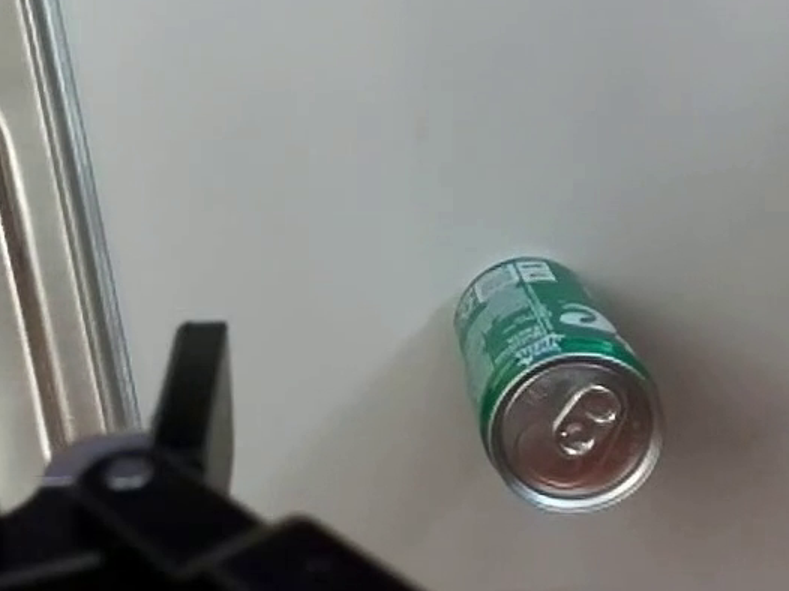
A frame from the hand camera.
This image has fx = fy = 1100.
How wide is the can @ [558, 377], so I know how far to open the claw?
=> Roughly 5cm.
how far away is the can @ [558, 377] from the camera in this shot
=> Roughly 34cm.
